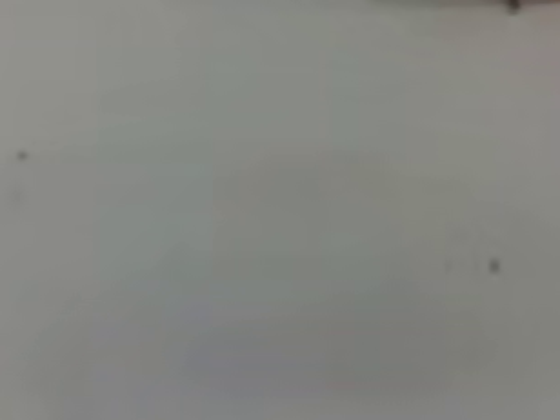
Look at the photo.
What depth does the camera see the point at <117, 106> at? [centimetres] A rough figure will do. Just the number. Answer: 50
If you measured straight from the point at <117, 106> to the point at <484, 113> with a ruler, what would you get? [centimetres] A rough figure will do. Just the number. Answer: 16
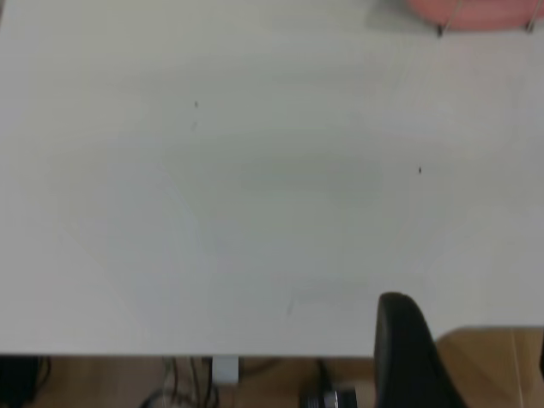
What depth does the camera see the point at <134, 203> at? [centimetres] A rough figure will do. Just the number. Answer: 45
If you measured straight from the point at <497, 15> to the point at <521, 63> with a ruler, what would you get? [centimetres] A rough figure will do. Just the number. Answer: 5
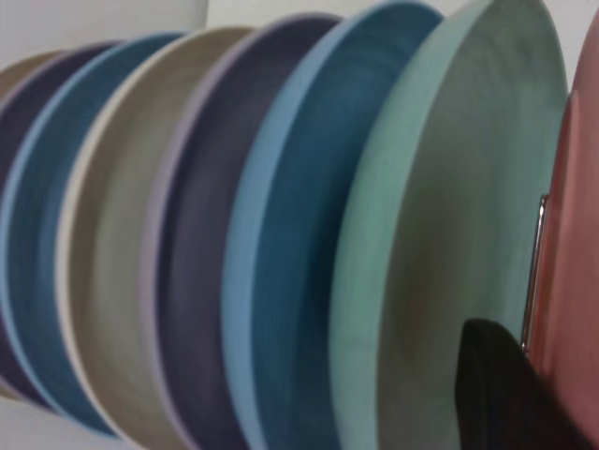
What depth does the camera see the point at <159, 17> at? [centimetres] A rough figure will do. Just the number. Answer: 59
If you measured straight from the point at <269, 16> to the point at <159, 17> with a ruler, what would you get? [centimetres] A rough figure will do. Just the number. Answer: 15
